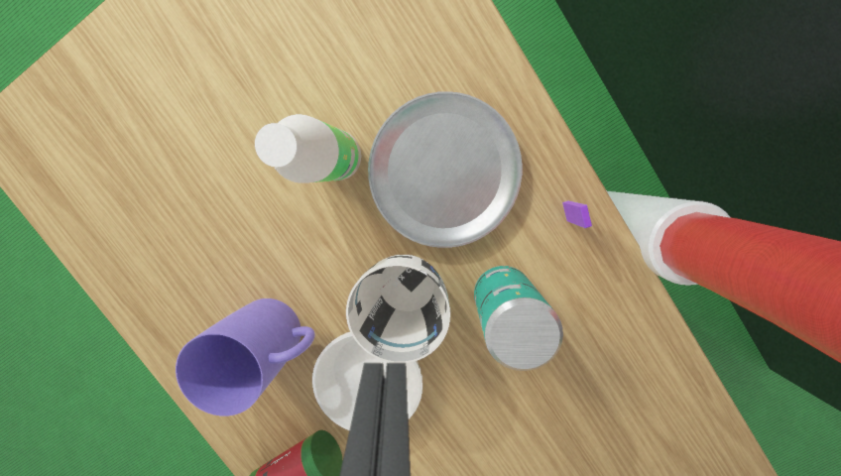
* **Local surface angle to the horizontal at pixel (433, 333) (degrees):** 86 deg
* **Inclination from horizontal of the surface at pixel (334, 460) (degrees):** 90 deg
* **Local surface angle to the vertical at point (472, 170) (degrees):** 90 deg
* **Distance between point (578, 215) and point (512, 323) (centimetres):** 14 centimetres
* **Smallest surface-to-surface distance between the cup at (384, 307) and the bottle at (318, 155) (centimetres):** 9 centimetres
